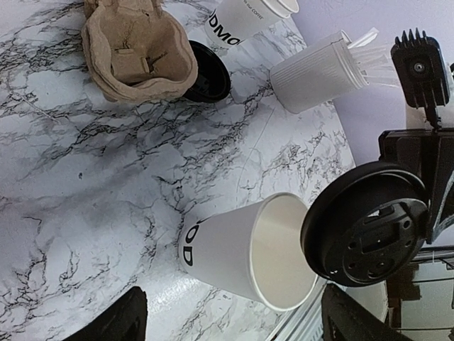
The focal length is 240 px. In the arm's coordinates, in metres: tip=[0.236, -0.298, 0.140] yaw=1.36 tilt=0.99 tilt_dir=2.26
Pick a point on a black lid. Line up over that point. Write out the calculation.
Black lid: pixel (211, 87)
Where the gripper would land: (130, 269)
Offset right in the picture ≈ 0.080 m
Offset up in the picture ≈ 0.217 m
Picture right, in the arm's axes = (cos(yaw), sin(yaw)) = (cos(1.36), sin(1.36)) = (0.209, 0.978)
Picture up, in the arm's axes = (-sin(yaw), cos(yaw)) = (-0.978, 0.209)
Move = offset right × picture right + offset up × picture up = 0.080 × (0.209, 0.978) + 0.217 × (-0.978, 0.209) = (-0.196, 0.124) m
Target = tip + move = (0.236, -0.298) + (-0.196, 0.124) = (0.040, -0.174) m
Length of the move = √((-0.196)² + 0.124²) = 0.232 m
Already lined up (within 0.02 m)? 0.232 ≥ 0.02, so no
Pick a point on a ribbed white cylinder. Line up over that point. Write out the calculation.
Ribbed white cylinder: pixel (322, 72)
Where the gripper would land: (130, 269)
Offset right in the picture ≈ 0.231 m
Offset up in the picture ≈ 0.278 m
Picture right, in the arm's axes = (cos(yaw), sin(yaw)) = (cos(1.36), sin(1.36)) = (0.209, 0.978)
Picture up, in the arm's axes = (-sin(yaw), cos(yaw)) = (-0.978, 0.209)
Move = offset right × picture right + offset up × picture up = 0.231 × (0.209, 0.978) + 0.278 × (-0.978, 0.209) = (-0.224, 0.284) m
Target = tip + move = (0.236, -0.298) + (-0.224, 0.284) = (0.012, -0.014) m
Length of the move = √((-0.224)² + 0.284²) = 0.362 m
Already lined up (within 0.02 m)? 0.362 ≥ 0.02, so no
